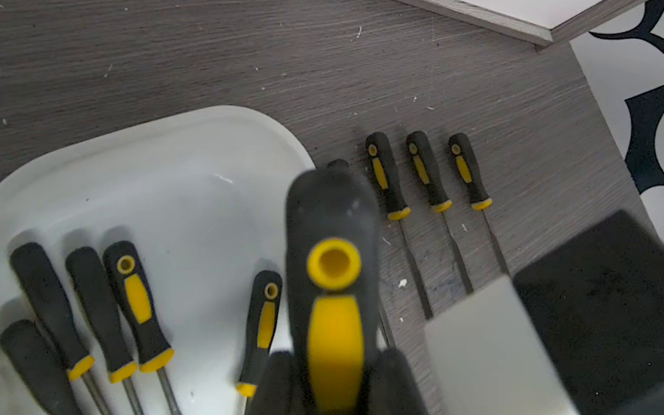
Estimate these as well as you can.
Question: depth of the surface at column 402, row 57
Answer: Approx. 16.7 inches.

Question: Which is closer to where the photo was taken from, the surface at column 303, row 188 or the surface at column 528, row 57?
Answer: The surface at column 303, row 188.

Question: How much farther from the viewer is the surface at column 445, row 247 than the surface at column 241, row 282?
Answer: Approx. 4.3 inches.

